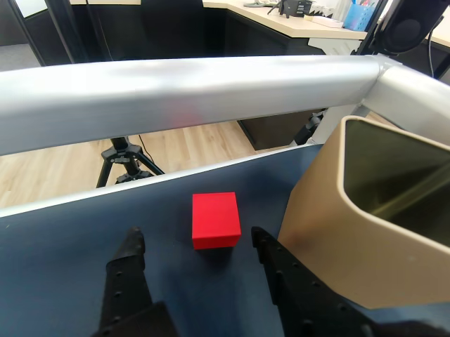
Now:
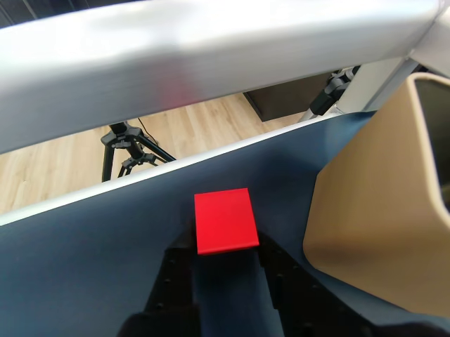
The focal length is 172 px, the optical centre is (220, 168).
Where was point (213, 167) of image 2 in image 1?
[207, 178]
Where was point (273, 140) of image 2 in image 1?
[258, 160]
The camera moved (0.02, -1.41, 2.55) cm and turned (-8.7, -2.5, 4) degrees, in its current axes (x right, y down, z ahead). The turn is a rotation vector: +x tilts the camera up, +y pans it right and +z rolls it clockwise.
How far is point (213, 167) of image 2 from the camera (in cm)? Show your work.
Match in image 1: (207, 178)
Lens distortion: small
Corrected for the turn = (207, 178) rotated by (8.7, 2.5, -4) degrees = (214, 152)
Parallax in y = 152 - 167 = -15 px
Pixels from centre = 152 - 168 = -16 px
Depth = (focal length * move down - pixels from centre * move ahead) / parallax = (172 * (-1.41) - (-16) * 2.55) / (-15) = (-242.52 - (-40.8)) / (-15) = -201.72 / (-15) = 13.4 cm
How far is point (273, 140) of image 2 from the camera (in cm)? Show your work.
Match in image 1: (258, 160)
Lens distortion: small
Corrected for the turn = (258, 160) rotated by (8.7, 2.5, -4) degrees = (265, 130)
Parallax in y = 130 - 140 = -10 px
Pixels from centre = 130 - 168 = -38 px
Depth = (focal length * move down - pixels from centre * move ahead) / parallax = (172 * (-1.41) - (-38) * 2.55) / (-10) = (-242.52 - (-96.9)) / (-10) = -145.62 / (-10) = 14.6 cm
